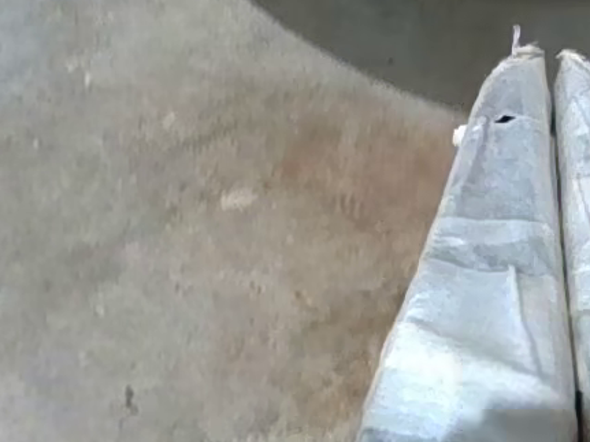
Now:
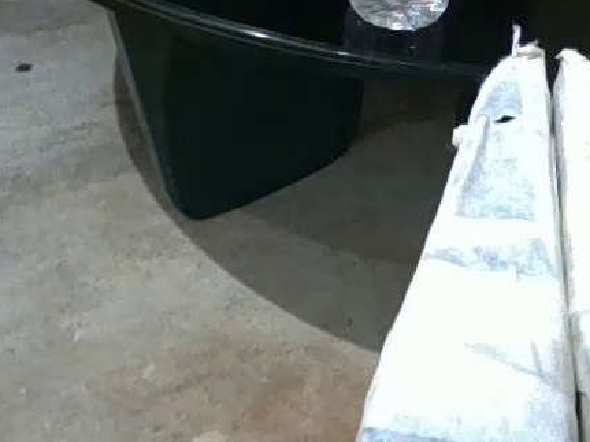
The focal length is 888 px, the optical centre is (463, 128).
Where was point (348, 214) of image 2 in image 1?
out of view
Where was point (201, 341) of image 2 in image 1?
[225, 85]
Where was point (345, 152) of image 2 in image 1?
out of view
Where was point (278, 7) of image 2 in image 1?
out of view
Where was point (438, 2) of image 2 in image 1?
out of view
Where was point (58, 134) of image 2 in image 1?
out of view
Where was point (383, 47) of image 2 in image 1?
out of view
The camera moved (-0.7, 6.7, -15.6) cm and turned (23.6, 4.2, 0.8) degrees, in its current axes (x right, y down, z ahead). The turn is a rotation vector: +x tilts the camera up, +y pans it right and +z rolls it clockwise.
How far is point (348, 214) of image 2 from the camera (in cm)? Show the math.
Same point in image 1: out of view, so can't triangulate
Estimated depth ≈ 100.8 cm
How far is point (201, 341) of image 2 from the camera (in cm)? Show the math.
Same point in image 1: (225, 85)
Lens distortion: small
With the camera's turn undone = (225, 85) rotated by (-23.6, -4.2, -0.8) degrees = (135, 474)
Parallax in y = 474 − 341 = 133 px
Pixels from centre = 474 − 128 = 346 px
Depth = (focal length × move down − pixels from centre × move ahead) / parallax = (888 × 6.7 − 346 × (-15.6)) / 133 = (5949.6 − (-5397.6)) / 133 = 11347.2 / 133 = 85.3 cm
